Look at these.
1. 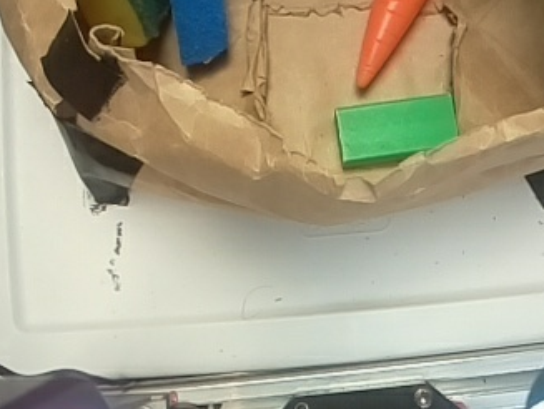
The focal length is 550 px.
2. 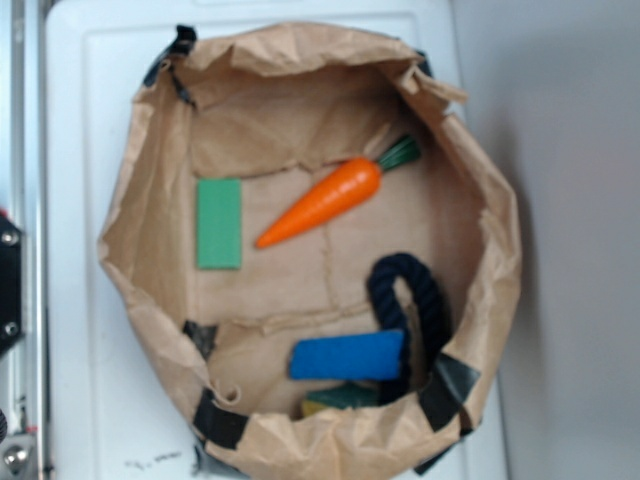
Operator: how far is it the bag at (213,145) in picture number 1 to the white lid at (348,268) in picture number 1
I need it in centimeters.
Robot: roughly 14.0 centimetres
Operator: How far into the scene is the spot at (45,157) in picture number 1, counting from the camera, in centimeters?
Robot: roughly 31.2 centimetres
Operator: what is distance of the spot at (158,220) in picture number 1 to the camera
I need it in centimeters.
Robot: roughly 30.2 centimetres
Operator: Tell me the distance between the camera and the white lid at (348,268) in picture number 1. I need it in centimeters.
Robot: roughly 29.1 centimetres
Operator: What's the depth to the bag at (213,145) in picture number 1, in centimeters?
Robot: roughly 17.5 centimetres
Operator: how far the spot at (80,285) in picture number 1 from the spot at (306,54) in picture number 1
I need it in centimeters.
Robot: roughly 17.6 centimetres
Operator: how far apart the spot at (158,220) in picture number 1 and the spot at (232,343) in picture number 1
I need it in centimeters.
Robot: roughly 7.7 centimetres
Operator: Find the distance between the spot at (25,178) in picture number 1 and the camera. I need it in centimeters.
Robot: roughly 31.2 centimetres
